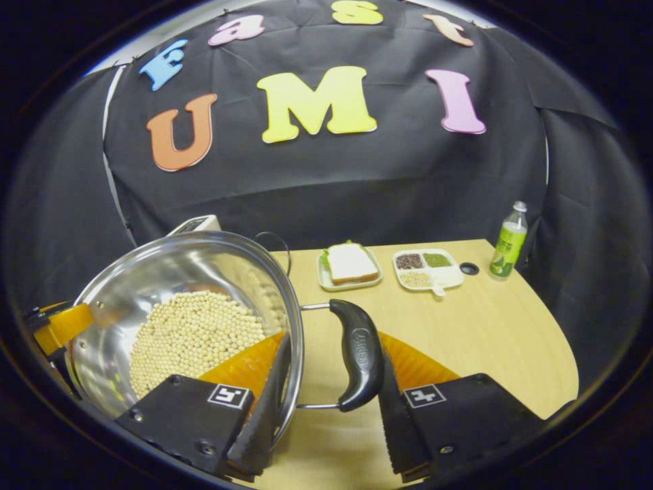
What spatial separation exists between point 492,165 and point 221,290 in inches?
34.01

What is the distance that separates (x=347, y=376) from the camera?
0.283 m

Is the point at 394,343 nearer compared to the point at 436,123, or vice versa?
the point at 394,343

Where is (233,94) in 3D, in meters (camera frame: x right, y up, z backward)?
(-0.303, 0.562, -0.503)

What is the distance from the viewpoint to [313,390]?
10.37 inches

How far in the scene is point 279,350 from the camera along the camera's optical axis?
4.22 inches

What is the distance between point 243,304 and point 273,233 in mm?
520

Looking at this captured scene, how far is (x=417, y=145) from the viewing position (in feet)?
1.887

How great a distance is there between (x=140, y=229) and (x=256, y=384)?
94.1 centimetres

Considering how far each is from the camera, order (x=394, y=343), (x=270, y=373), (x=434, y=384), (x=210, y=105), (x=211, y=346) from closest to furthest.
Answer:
(x=434, y=384)
(x=270, y=373)
(x=394, y=343)
(x=211, y=346)
(x=210, y=105)

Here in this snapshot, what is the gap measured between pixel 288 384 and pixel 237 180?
69.4 centimetres

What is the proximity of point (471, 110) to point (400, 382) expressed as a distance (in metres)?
0.830

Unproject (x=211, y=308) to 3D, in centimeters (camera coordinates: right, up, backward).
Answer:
(-12.9, -8.0, -21.2)

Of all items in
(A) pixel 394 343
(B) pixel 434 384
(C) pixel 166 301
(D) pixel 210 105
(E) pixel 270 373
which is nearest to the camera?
(B) pixel 434 384

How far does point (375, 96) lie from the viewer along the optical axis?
0.516 m

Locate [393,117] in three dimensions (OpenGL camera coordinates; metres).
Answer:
(0.205, 0.446, -0.544)

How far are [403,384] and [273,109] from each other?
0.752m

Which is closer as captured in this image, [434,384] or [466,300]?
[434,384]

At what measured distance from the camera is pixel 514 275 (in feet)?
1.310

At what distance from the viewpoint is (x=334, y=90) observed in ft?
1.699

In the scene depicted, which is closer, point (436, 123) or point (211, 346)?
point (211, 346)

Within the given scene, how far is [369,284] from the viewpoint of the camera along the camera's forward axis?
471 mm

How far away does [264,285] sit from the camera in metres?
0.183
